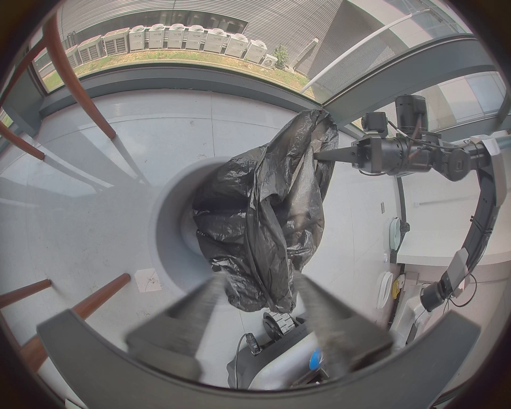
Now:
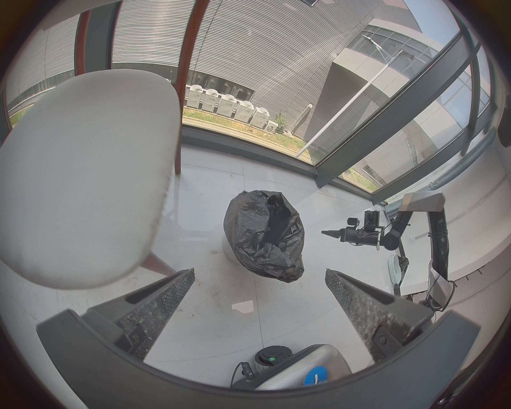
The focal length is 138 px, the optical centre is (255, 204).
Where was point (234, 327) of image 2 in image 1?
[219, 316]
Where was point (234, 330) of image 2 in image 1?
[220, 318]
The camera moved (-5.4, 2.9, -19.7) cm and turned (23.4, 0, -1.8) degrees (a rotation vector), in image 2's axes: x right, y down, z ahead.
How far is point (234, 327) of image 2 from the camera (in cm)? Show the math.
Match in image 1: (219, 316)
Lens distortion: too large to triangulate
Depth: about 38.8 cm
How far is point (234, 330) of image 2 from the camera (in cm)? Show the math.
Match in image 1: (220, 318)
Lens distortion: too large to triangulate
Depth: about 38.5 cm
